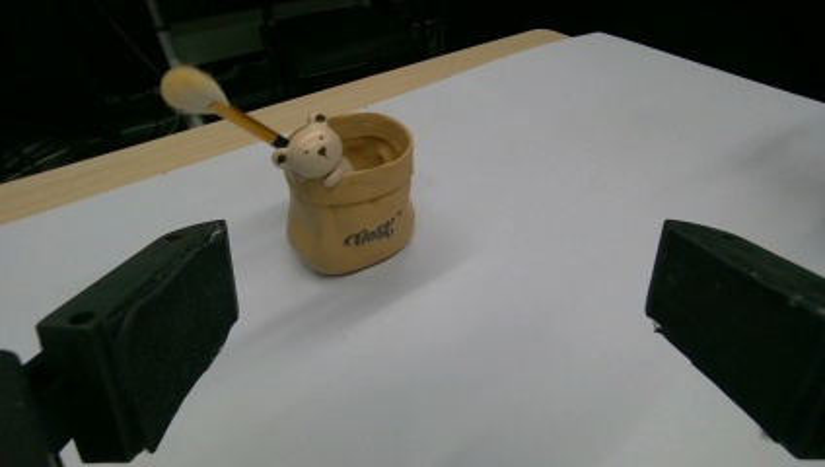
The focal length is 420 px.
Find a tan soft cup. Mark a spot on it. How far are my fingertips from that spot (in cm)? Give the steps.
Where the fingertips would meet: at (450, 241), depth ≈ 11.2 cm
Tan soft cup: at (351, 220), depth ≈ 24.2 cm
Forward = object depth - fingertip depth = 24.2 - 11.2 = 13.0 cm
Right of the fingertips ≈ -4.5 cm
Down from the fingertips ≈ -0.9 cm
Total distance = √(forward² + right² + down²) = √(13.0² + (-4.5)² + (-0.9)²) = 13.8 cm
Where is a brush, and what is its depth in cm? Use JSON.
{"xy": [193, 94], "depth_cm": 19.4}
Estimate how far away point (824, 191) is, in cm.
34.0
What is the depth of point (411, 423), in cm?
20.6
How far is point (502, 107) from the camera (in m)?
0.44
